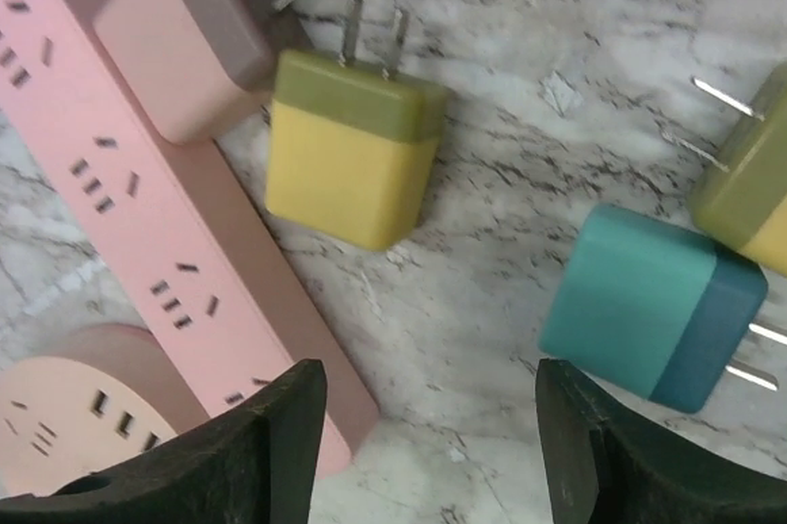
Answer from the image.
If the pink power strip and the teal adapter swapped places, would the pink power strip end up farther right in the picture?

yes

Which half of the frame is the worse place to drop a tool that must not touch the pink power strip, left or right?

left

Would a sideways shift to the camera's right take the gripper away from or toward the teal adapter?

toward

